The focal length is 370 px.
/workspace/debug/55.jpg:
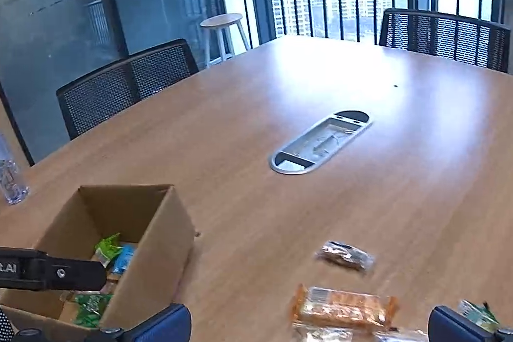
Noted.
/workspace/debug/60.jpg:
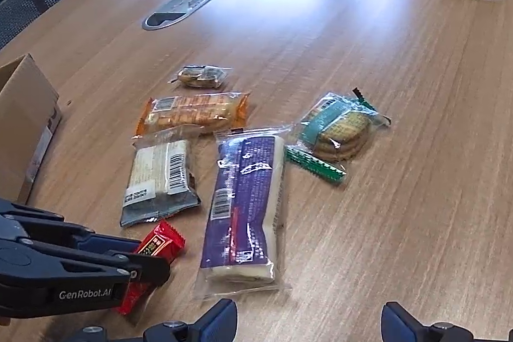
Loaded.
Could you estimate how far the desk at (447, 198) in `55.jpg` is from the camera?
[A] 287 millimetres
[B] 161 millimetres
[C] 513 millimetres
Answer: [C]
